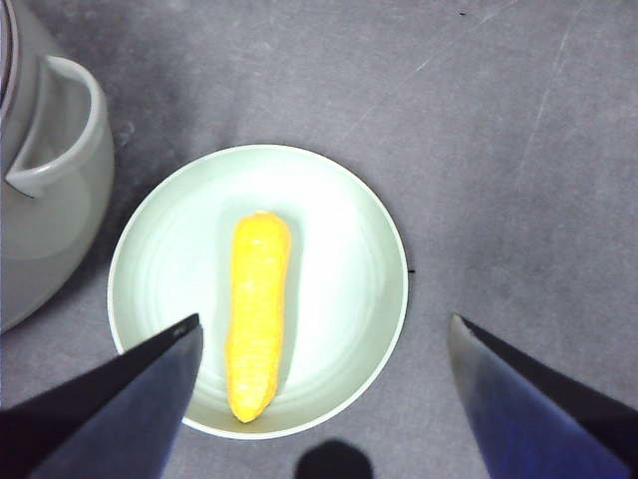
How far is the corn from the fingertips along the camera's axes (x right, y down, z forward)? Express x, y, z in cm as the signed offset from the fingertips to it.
(-4.4, 2.2, 15.0)
